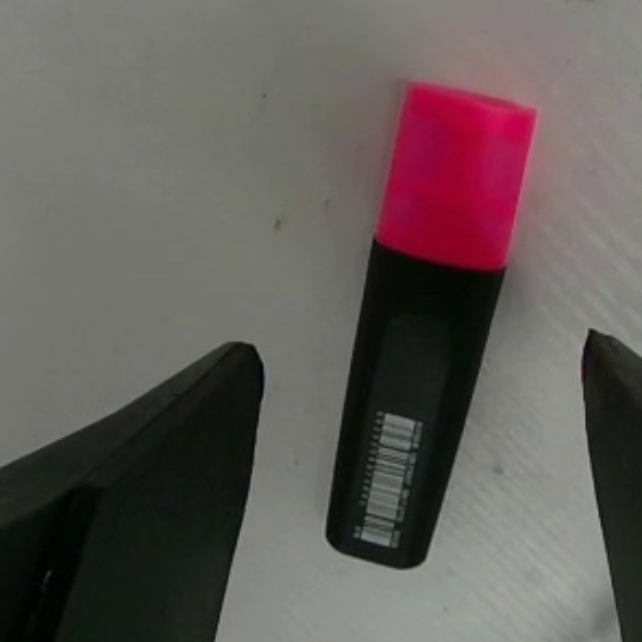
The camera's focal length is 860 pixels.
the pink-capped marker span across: 0.026 metres
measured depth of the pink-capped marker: 0.167 metres
